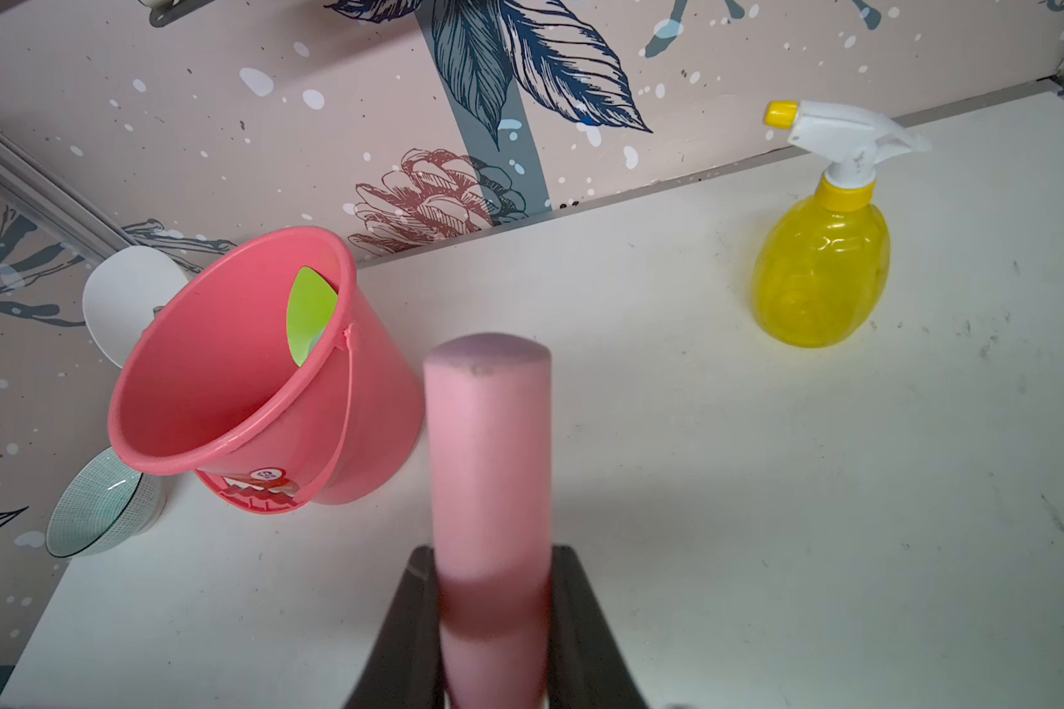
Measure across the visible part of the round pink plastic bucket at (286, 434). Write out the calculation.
Actual size ~ 22.2 cm
Edge pixels: (194, 279), (312, 500)
Apparent size = sqrt((312 - 194)**2 + (500 - 279)**2) = 251 px
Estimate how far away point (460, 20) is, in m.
0.45
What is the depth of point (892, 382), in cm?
33.4
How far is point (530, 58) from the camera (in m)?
0.48
